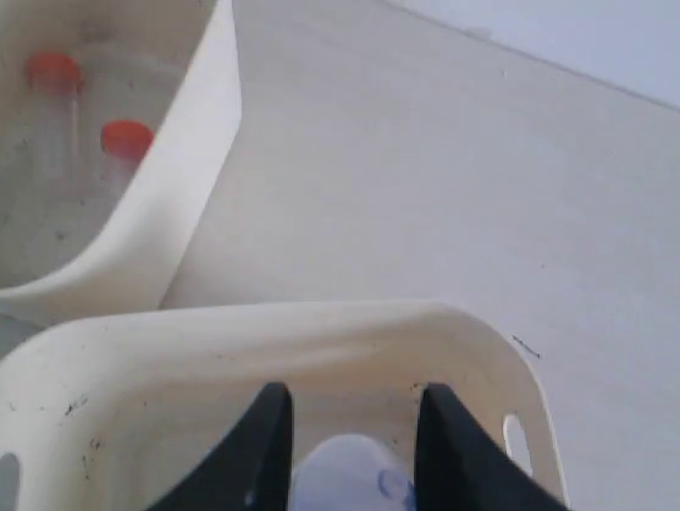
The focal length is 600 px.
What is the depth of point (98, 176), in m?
0.43
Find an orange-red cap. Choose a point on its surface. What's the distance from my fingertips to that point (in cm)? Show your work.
Where the fingertips would meet: at (356, 426), depth ≈ 12.0 cm
Orange-red cap: at (126, 139), depth ≈ 43.1 cm
Ahead = object depth - fingertip depth = 43.1 - 12.0 = 31.1 cm
Right of the fingertips ≈ -16.5 cm
Down from the fingertips ≈ -12.2 cm
Straight-line distance = √(ahead² + right² + down²) = √(31.1² + (-16.5)² + (-12.2)²) = 37.3 cm
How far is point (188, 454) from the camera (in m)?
0.37
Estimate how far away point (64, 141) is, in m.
0.44
